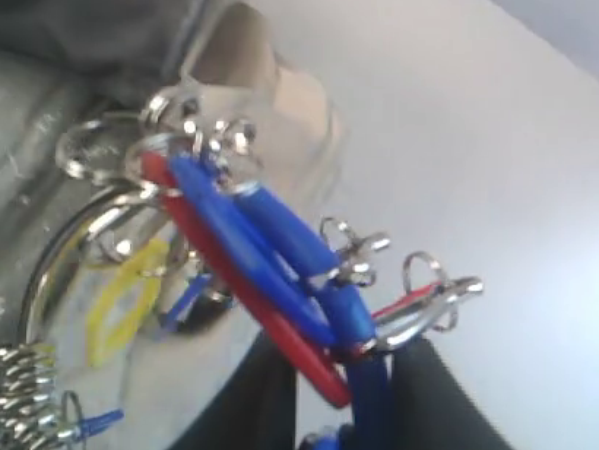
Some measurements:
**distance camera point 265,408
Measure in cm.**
9.1 centimetres

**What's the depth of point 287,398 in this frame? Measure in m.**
0.100 metres

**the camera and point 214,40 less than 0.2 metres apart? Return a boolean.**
False

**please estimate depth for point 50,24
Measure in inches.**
16.0 inches

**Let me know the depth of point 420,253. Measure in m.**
0.544 metres

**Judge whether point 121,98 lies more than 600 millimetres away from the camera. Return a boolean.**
False

